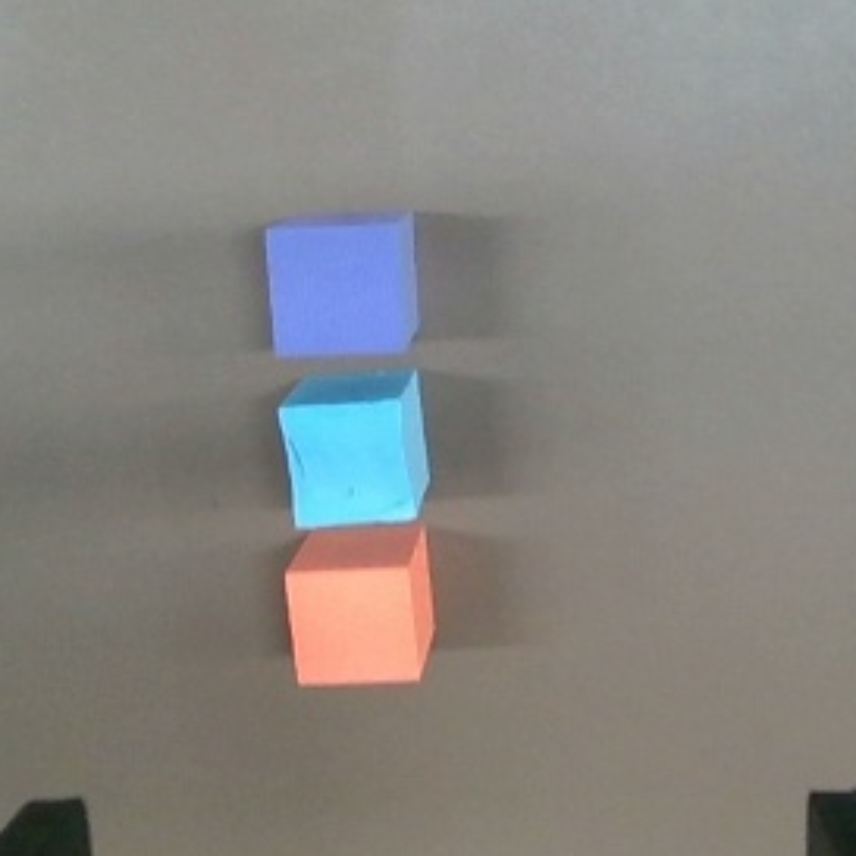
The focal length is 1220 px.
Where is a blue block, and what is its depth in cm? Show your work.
Location: (352, 431)
Endpoints: (348, 378), (361, 521)
Span in the image = √((361 − 348)² + (521 − 378)²) = 144 px
Physical span ≈ 7.2 cm
Distance = focal length × physical span ÷ span in the image = 1220 × 7.2 ÷ 144 = 61.0 cm
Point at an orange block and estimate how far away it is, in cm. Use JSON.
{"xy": [359, 584], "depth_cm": 59.4}
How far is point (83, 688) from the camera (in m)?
0.684
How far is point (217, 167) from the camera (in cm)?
60.6
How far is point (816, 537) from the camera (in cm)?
63.8
